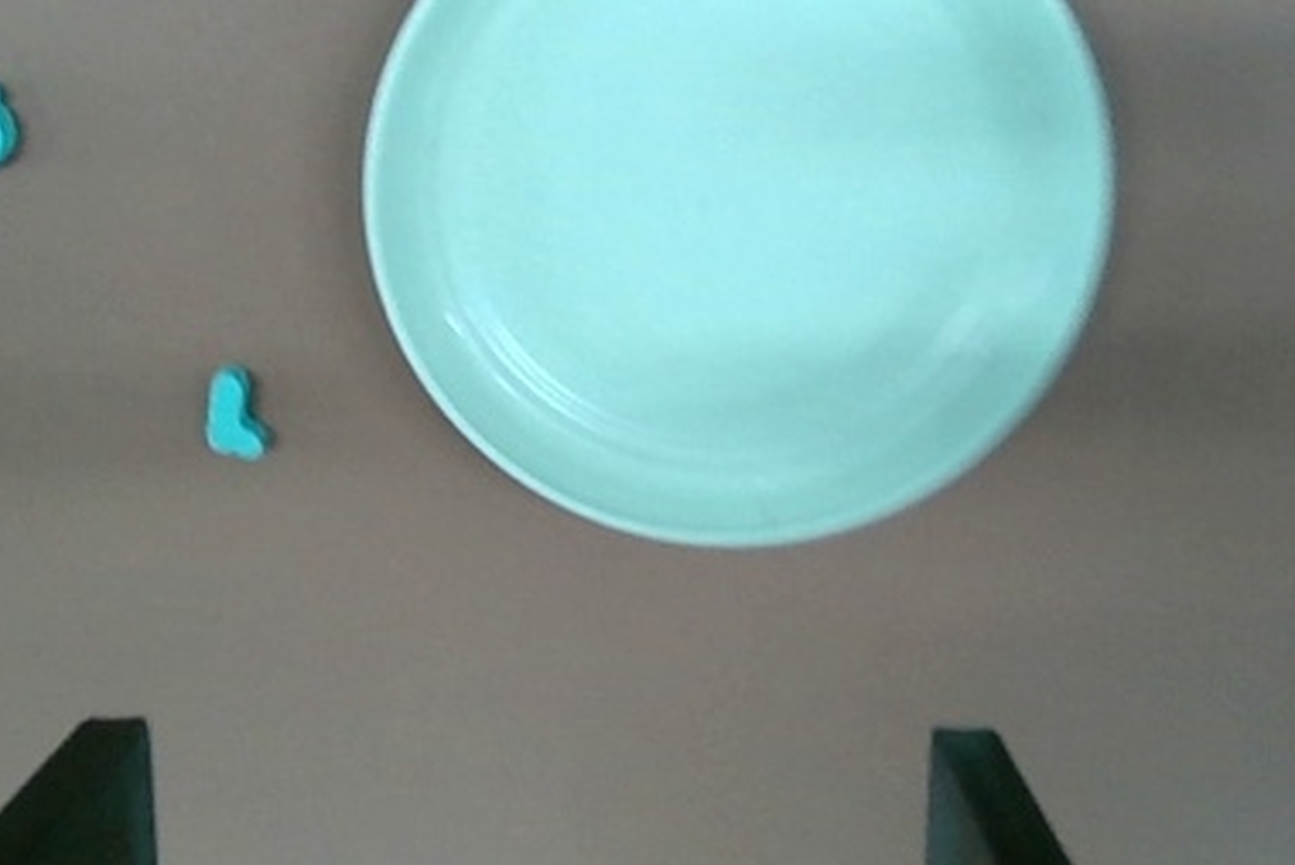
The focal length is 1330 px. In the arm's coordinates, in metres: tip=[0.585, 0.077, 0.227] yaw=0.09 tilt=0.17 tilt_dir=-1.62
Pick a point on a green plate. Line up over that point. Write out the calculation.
Green plate: pixel (736, 182)
Where the gripper would land: (613, 261)
Gap right in the image ≈ 0.035 m
Gap up in the image ≈ 0.023 m
Image right, in the arm's axes = (cos(yaw), sin(yaw)) = (cos(0.09), sin(0.09)) = (0.996, 0.090)
Image up, in the arm's axes = (-sin(yaw), cos(yaw)) = (-0.090, 0.996)
Move = gap right × image right + gap up × image up = 0.035 × (0.996, 0.090) + 0.023 × (-0.090, 0.996) = (0.033, 0.026) m
Target = tip + move = (0.585, 0.077) + (0.033, 0.026) = (0.618, 0.103) m
Distance to move = √(0.033² + 0.026²) = 0.042 m
Lined up before the move (within 0.02 m)? 0.042 ≥ 0.02, so no
